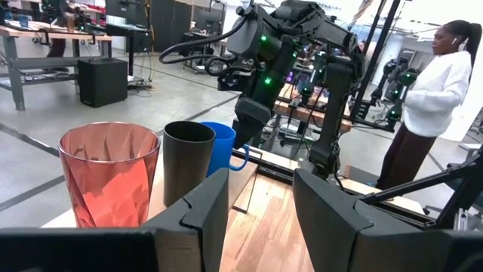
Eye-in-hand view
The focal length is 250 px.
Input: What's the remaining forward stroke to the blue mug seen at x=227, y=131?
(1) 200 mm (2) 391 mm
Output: (2) 391 mm
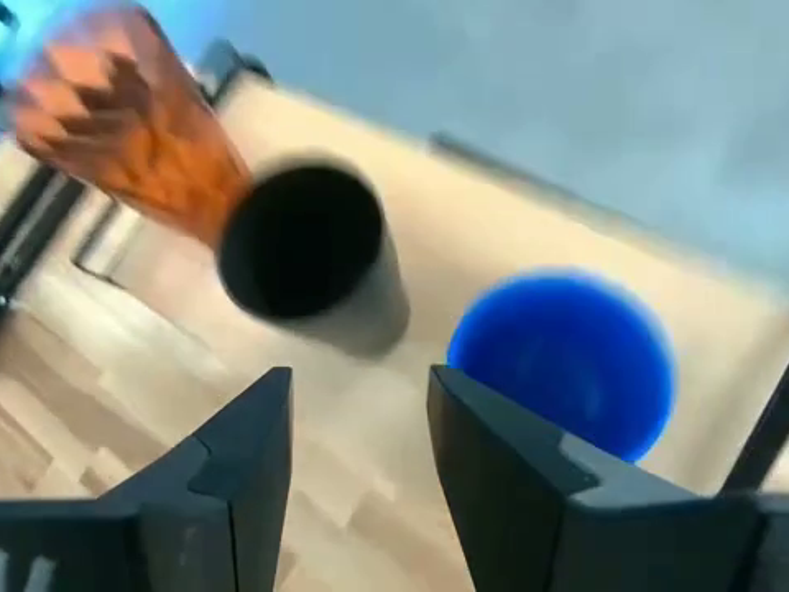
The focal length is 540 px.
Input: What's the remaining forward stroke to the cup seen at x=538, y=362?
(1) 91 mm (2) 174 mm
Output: (2) 174 mm
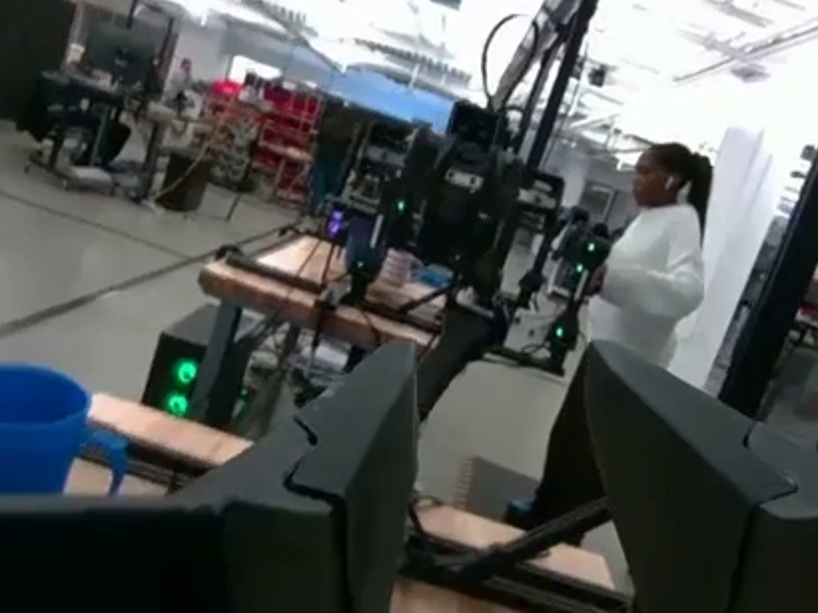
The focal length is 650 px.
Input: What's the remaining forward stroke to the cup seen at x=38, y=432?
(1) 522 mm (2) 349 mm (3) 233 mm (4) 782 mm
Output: (3) 233 mm
